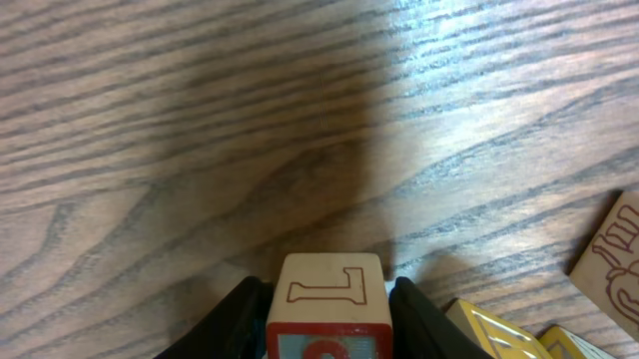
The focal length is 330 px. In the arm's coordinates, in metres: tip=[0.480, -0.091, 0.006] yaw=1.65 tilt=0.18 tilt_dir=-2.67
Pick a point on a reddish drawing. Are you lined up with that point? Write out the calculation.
Reddish drawing: at (351, 292)
Where the gripper would land: (317, 294)
Error right in the picture ≈ 0.010 m
Error up in the picture ≈ 0.010 m
Picture right, in the arm's axes = (cos(yaw), sin(yaw)) = (cos(1.65), sin(1.65)) = (-0.079, 0.997)
Picture up, in the arm's axes = (-sin(yaw), cos(yaw)) = (-0.997, -0.079)
Move = error right × picture right + error up × picture up = 0.010 × (-0.079, 0.997) + 0.010 × (-0.997, -0.079) = (-0.011, 0.009) m
Goal = tip + move = (0.480, -0.091) + (-0.011, 0.009) = (0.469, -0.082) m
Distance to move = √((-0.011)² + 0.009²) = 0.014 m
Lined up (within 0.02 m)? 0.014 < 0.02, so yes
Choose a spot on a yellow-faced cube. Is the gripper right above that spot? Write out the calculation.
Yellow-faced cube: at (506, 342)
Where the gripper would land: (317, 294)
Error right in the picture ≈ 0.056 m
Error up in the picture ≈ -0.012 m
Picture right, in the arm's axes = (cos(yaw), sin(yaw)) = (cos(1.65), sin(1.65)) = (-0.079, 0.997)
Picture up, in the arm's axes = (-sin(yaw), cos(yaw)) = (-0.997, -0.079)
Move = error right × picture right + error up × picture up = 0.056 × (-0.079, 0.997) + (-0.012) × (-0.997, -0.079) = (0.008, 0.057) m
Goal = tip + move = (0.480, -0.091) + (0.008, 0.057) = (0.488, -0.034) m
Distance to move = √(0.008² + 0.057²) = 0.058 m
Lined up (within 0.02 m)? 0.058 ≥ 0.02, so no
